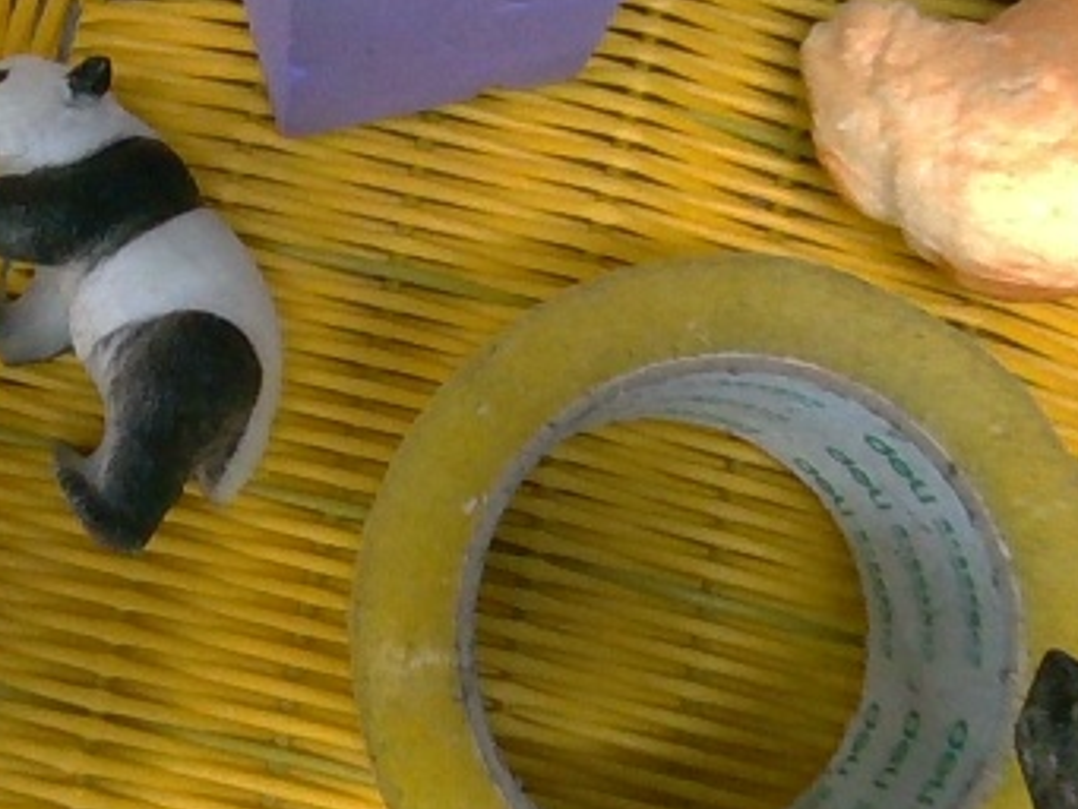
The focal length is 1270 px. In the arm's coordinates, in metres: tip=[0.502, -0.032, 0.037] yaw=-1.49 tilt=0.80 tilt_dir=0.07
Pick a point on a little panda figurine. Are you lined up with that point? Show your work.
Little panda figurine: at (128, 292)
Spot straight below the gripper: (421, 742)
Offset right in the image: about -0.045 m
Offset up in the image: about 0.067 m
Image right, in the arm's axes = (cos(yaw), sin(yaw)) = (cos(-1.49), sin(-1.49)) = (0.081, -0.997)
Image up, in the arm's axes = (-sin(yaw), cos(yaw)) = (0.997, 0.081)
Move = offset right * image right + offset up * image up = -0.045 * (0.081, -0.997) + 0.067 * (0.997, 0.081) = (0.063, 0.050) m
Goal = tip + move = (0.502, -0.032) + (0.063, 0.050) = (0.565, 0.018) m
Distance to move = sqrt(0.063^2 + 0.050^2) = 0.080 m
Lined up (within 0.02 m)? 0.080 >= 0.02, so no
